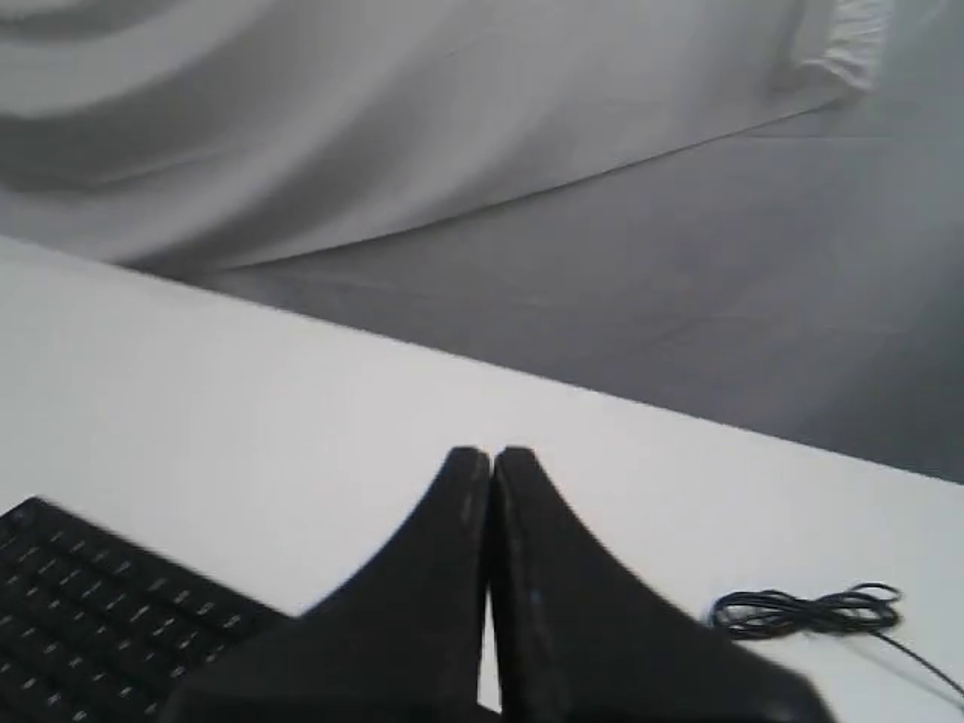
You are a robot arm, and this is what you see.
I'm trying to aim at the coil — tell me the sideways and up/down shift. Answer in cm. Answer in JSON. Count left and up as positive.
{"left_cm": -20.0, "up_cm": -24.6}
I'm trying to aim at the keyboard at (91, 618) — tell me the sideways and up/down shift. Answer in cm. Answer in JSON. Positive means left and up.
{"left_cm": 21.3, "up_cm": -21.7}
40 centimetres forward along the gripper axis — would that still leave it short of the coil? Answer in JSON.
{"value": false}
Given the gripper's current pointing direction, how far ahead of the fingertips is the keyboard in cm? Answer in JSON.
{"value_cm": 23.2}
